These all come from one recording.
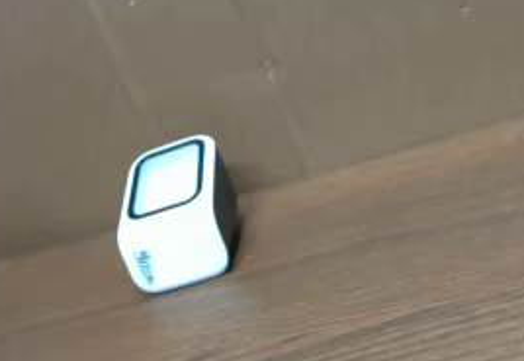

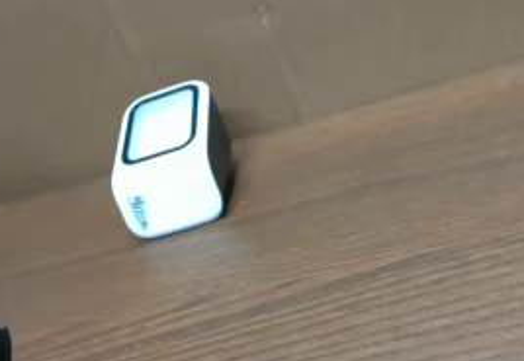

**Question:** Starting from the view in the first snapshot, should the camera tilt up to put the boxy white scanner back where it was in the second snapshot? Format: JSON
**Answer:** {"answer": "no"}

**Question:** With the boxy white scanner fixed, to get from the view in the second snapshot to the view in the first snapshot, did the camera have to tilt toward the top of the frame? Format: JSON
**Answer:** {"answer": "yes"}

